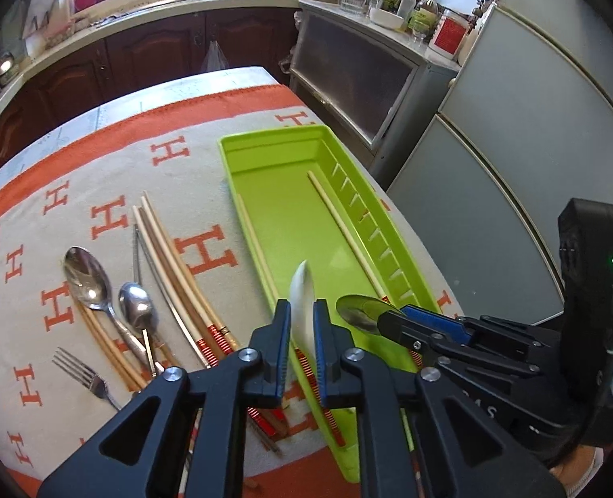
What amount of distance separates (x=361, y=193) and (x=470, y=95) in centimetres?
42.9

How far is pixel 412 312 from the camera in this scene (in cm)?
16.7

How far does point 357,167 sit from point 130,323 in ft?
0.785

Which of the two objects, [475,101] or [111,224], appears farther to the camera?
[475,101]

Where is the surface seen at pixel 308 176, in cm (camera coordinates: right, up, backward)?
(0.2, 7.9, -26.1)

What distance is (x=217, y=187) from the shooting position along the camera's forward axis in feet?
0.777

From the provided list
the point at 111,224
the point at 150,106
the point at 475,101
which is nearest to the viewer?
the point at 111,224

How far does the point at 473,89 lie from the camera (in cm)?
35.1

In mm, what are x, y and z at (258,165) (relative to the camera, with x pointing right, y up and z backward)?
(-51, 88, -250)

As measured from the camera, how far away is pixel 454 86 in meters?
0.387

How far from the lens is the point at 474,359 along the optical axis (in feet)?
0.290

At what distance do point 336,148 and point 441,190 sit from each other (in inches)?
17.10

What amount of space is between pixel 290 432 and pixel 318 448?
0.027 m

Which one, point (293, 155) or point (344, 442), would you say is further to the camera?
point (293, 155)

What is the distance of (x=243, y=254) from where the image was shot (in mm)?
211

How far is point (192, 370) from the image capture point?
15.9 cm

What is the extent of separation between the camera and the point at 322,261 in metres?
0.220

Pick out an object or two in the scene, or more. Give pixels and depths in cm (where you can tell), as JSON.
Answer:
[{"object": "fork", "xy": [80, 374]}, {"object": "lime-green plastic tray", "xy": [268, 146], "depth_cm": 23.6}, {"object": "steel spoon", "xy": [359, 314], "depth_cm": 17.4}]
